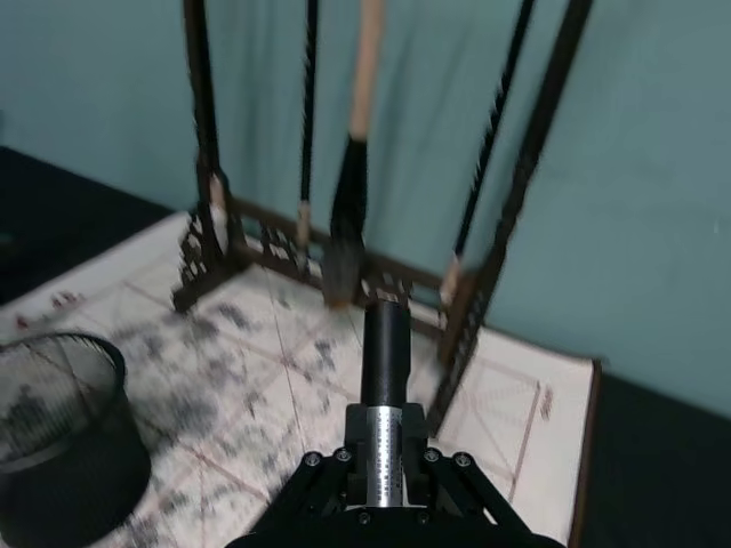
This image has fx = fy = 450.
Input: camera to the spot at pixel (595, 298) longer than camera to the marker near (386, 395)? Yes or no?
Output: Yes
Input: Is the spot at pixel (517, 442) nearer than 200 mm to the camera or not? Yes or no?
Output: No
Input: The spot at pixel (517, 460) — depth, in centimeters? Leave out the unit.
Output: 30.7
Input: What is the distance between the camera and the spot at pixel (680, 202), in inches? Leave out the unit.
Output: 13.4
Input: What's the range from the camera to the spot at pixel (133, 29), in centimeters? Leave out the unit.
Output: 42.9
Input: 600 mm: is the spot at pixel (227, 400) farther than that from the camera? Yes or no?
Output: No
